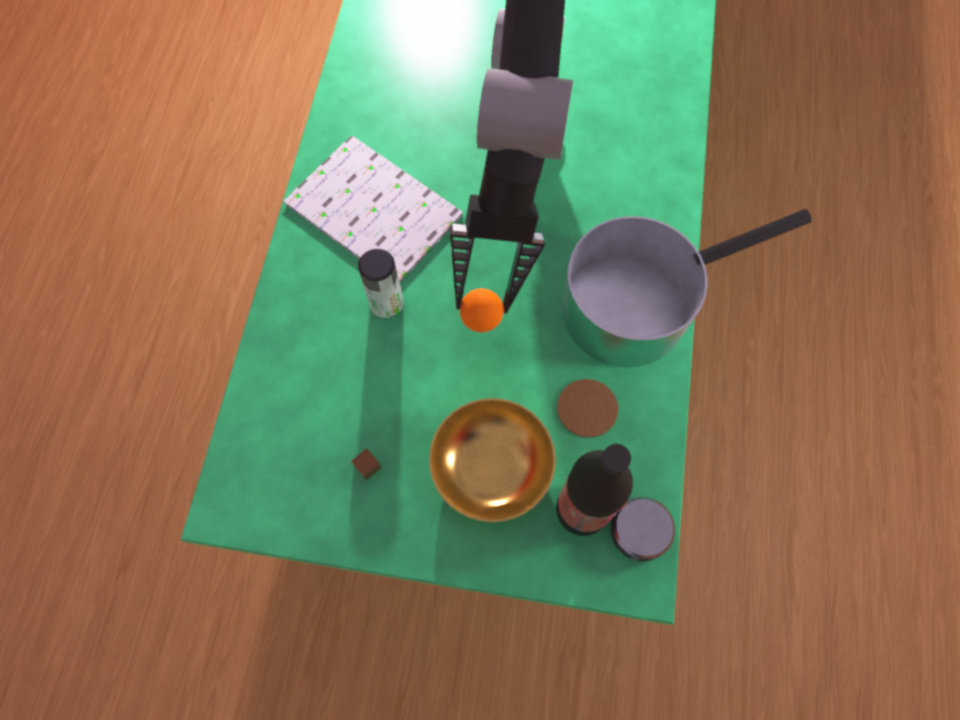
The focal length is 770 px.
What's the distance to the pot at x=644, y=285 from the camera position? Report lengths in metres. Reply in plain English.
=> I'd say 1.22m.
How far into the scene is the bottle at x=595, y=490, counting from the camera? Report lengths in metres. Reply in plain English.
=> About 0.88m from the camera.
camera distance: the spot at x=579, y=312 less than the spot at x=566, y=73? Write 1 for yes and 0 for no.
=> 1
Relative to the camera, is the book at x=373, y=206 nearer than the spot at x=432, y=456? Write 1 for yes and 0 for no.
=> 0
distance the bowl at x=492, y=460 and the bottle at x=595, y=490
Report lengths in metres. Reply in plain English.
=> Close to 0.26m.
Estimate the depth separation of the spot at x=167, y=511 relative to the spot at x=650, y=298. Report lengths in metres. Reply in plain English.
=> Something like 0.54m.
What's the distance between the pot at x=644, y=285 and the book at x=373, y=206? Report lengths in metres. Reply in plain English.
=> 0.46m or so.
